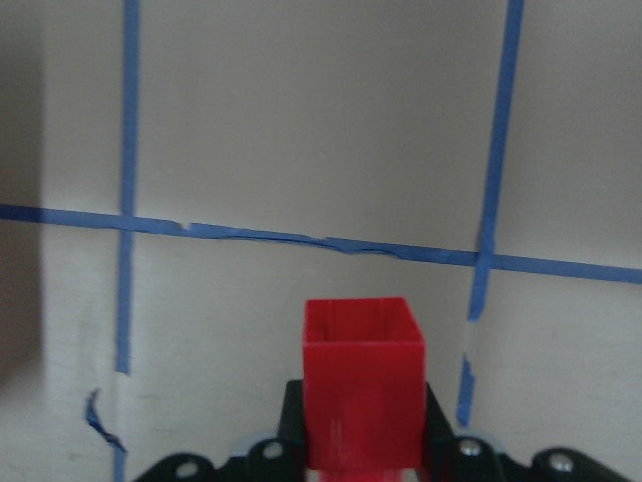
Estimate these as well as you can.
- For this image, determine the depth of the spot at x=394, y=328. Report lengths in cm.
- 14.1 centimetres.
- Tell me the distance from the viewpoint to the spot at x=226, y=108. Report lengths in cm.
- 29.8 centimetres.
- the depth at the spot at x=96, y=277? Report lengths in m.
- 0.314 metres.
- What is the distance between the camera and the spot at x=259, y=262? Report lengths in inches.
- 12.3 inches.
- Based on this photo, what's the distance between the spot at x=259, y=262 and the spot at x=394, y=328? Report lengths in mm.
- 183 millimetres.
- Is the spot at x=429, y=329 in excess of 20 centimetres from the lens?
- Yes.
